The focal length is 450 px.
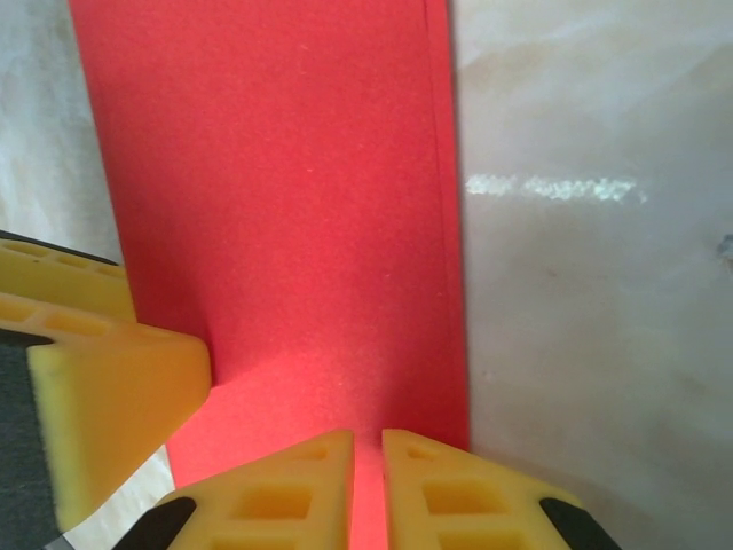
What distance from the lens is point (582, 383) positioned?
0.073 m

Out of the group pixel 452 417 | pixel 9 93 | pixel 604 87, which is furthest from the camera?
pixel 9 93

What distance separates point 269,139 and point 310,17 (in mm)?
24

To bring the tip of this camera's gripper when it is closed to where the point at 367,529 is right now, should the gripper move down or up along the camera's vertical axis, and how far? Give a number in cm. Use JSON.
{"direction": "down", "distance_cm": 2.2}

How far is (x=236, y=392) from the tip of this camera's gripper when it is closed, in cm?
3.9

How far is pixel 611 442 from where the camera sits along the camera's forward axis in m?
0.072

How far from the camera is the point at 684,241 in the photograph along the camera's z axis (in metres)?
0.062

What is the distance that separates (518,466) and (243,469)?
49 mm

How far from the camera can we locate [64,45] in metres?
0.160

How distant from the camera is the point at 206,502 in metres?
0.063

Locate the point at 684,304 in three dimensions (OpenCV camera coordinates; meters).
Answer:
(0.045, 0.003, 0.063)

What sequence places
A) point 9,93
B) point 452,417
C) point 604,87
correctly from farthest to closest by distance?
point 9,93 > point 452,417 > point 604,87

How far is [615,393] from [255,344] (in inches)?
2.94

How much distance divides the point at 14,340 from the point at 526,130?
0.286ft

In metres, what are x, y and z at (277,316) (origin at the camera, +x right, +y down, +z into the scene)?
(-0.020, 0.008, 0.102)

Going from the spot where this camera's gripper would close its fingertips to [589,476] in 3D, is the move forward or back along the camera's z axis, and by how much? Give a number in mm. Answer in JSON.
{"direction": "back", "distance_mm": 18}

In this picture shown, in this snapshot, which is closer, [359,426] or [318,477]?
[318,477]

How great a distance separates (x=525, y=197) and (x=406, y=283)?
0.085 feet

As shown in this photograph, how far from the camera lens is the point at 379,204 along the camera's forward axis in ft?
0.278

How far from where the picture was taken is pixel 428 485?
0.228 feet

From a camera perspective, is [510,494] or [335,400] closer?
[510,494]

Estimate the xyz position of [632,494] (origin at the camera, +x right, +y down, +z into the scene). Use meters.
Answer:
(0.043, 0.034, 0.072)

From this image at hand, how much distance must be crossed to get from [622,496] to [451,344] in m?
0.037

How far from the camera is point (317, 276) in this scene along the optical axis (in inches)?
3.72

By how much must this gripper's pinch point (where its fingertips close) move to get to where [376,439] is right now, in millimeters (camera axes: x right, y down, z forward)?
(1, -1, 2)

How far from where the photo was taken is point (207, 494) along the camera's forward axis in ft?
0.212

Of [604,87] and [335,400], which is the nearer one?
[604,87]
